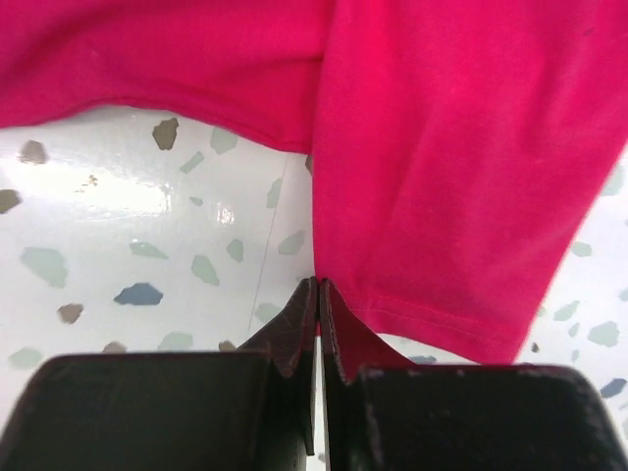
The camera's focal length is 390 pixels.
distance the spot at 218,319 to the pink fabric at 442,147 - 11.9 cm
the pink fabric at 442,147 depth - 15.0 cm
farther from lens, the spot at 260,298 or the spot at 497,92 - the spot at 260,298
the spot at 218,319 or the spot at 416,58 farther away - the spot at 218,319
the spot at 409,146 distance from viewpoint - 15.0 cm
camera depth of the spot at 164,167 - 14.7 cm
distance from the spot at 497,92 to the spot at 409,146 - 3.8 cm
